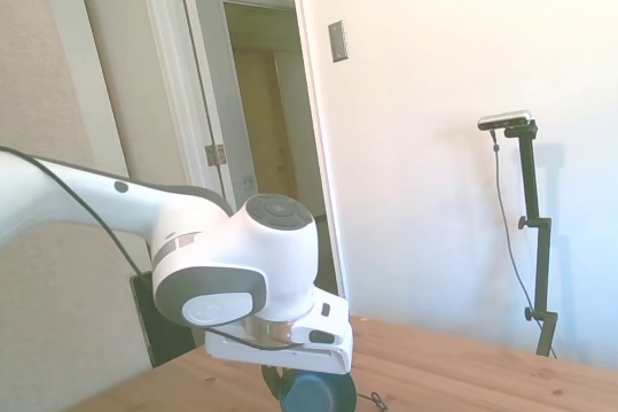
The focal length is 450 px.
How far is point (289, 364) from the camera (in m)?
0.62
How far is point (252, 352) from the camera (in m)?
0.61
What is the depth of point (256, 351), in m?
0.60
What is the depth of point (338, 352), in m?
0.59
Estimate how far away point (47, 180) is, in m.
0.42
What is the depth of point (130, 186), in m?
0.49
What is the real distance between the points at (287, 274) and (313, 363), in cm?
18.0
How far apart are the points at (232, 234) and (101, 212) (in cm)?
15.0
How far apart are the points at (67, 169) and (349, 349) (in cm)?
37.1
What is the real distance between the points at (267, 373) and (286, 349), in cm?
7.3
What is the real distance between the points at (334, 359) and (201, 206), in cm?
26.1
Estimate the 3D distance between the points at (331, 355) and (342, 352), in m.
0.02
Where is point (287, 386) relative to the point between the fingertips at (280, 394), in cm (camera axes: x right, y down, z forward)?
1.6, -2.2, -3.3
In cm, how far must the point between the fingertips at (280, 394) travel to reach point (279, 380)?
4.4
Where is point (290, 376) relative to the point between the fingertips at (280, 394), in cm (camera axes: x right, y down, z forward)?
2.3, -3.9, -4.7
